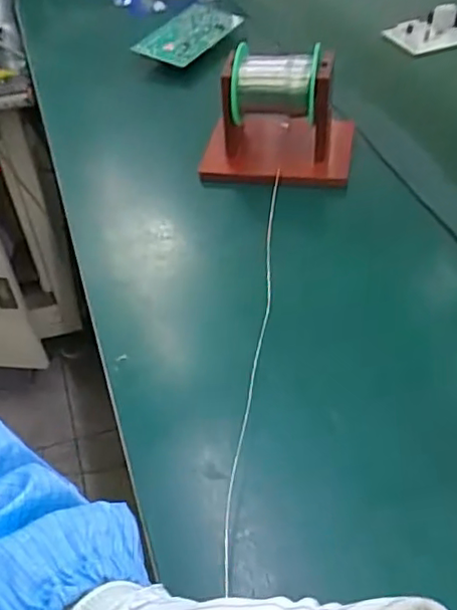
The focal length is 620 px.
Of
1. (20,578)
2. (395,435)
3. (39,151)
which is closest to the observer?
(20,578)

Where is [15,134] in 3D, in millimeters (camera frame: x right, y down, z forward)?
(-359, -286, 1046)

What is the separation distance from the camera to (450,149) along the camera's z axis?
2.310 ft

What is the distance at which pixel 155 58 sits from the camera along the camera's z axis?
771mm

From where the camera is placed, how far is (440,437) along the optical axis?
62.0 centimetres

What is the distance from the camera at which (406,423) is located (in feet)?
2.091

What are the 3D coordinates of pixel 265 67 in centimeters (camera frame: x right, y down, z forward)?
(3.2, -20.8, 56.2)

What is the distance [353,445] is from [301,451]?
0.056 meters

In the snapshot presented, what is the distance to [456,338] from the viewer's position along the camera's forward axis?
2.016ft

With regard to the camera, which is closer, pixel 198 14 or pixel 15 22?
pixel 198 14

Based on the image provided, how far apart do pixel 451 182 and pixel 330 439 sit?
0.303m

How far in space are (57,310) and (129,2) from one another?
0.613 m

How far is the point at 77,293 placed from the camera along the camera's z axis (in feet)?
4.247

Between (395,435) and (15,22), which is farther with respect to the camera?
(15,22)

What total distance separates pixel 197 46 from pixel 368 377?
462 mm

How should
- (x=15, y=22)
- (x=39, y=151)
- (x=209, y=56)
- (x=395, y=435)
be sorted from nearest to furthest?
(x=395, y=435)
(x=209, y=56)
(x=15, y=22)
(x=39, y=151)

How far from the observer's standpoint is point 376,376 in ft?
2.149

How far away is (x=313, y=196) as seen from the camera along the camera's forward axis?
1.945 feet

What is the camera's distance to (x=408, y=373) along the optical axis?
2.103 feet

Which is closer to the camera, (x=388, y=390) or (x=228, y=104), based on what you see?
(x=228, y=104)

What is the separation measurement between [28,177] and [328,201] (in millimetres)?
689

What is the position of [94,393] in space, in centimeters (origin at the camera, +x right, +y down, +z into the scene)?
(-32.8, 21.7, 148.6)

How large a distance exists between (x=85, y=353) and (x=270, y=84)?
39.38 inches
